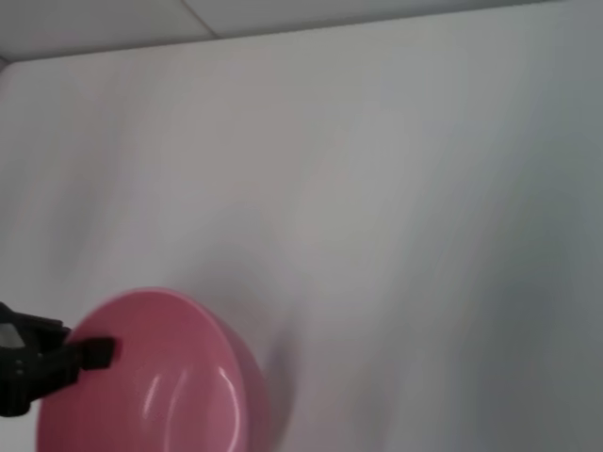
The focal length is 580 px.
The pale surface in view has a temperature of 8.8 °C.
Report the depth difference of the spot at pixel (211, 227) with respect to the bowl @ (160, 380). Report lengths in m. Around 0.072 m
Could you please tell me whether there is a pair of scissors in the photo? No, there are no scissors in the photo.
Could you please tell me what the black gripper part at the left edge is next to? The black gripper part is next to the rim of a round, open container.
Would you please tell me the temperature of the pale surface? The temperature of the pale surface is 8.8 °C.
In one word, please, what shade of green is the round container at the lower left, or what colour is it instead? Pink
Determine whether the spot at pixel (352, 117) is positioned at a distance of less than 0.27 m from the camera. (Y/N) N
